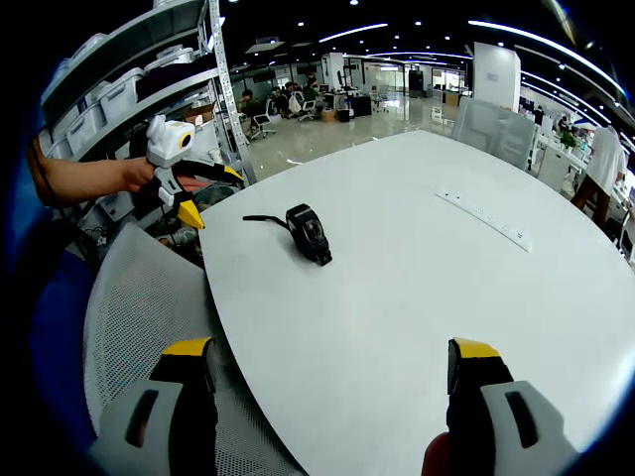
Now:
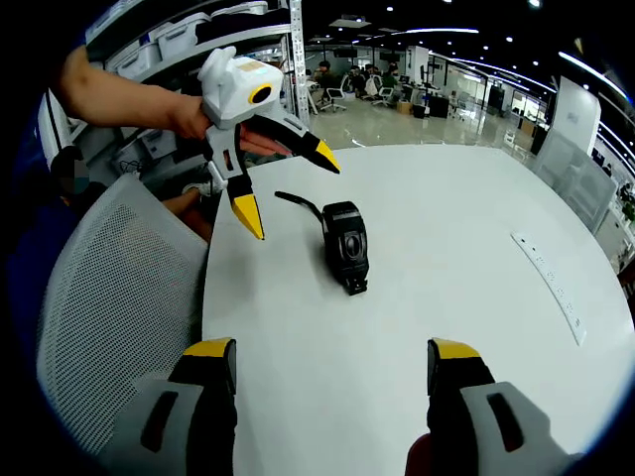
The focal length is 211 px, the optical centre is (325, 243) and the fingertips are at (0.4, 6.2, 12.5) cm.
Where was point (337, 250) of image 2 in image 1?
[304, 236]
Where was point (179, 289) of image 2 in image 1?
[193, 305]
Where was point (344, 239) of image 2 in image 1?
[306, 226]
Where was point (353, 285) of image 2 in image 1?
[321, 258]
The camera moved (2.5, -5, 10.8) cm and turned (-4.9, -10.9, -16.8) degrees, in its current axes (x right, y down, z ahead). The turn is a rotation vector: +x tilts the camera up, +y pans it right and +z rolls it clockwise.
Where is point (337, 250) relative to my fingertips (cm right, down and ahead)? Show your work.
In image 1: (304, 236)
Lens distortion: small
With the camera's turn undone = (304, 236) rotated by (4.9, 10.9, 16.8) degrees = (349, 218)
Parallax in y = 218 - 250 = -32 px
Pixels from centre = 218 - 243 = -25 px
Depth = (focal length × move down - pixels from centre × move ahead) / parallax = (211 × (-5) - (-25) × 10.8) / (-32) = (-1055 - (-270)) / (-32) = -785 / (-32) = 24.5 cm
Right of the camera = (x - centre x) × depth / focal length = (337 - 325) × 24.5 / 211 = 1.4 cm
Down from the camera = (y - centre y) × depth / focal length = (250 - 243) × 24.5 / 211 = 0.8 cm
Offset = (right, down, depth) - fingertips = (1.4, 0.8, 24.5) - (0.4, 6.2, 12.5) = (1.0, -5.4, 12.0) cm
Would the fingertips close on that exact spot? no
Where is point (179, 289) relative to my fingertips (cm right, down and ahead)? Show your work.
In image 1: (193, 305)
Lens distortion: large, but it has little effect on this depth
With the camera's turn undone = (193, 305) rotated by (4.9, 10.9, 16.8) degrees = (236, 250)
Parallax in x = 236 - 179 = 57 px
Pixels from centre = 236 - 325 = -89 px
Depth = (focal length × move right - pixels from centre × move ahead) / parallax = (211 × 2.5 - (-89) × 10.8) / 57 = (527.5 - (-961.2)) / 57 = 1488.7 / 57 = 26.1 cm
Right of the camera ≈ -22.5 cm
Down from the camera ≈ 7.0 cm
Offset = (right, down, depth) - fingertips = (-22.5, 7.0, 26.1) - (0.4, 6.2, 12.5) = (-22.9, 0.8, 13.6) cm
Would the fingertips close on that exact spot? no
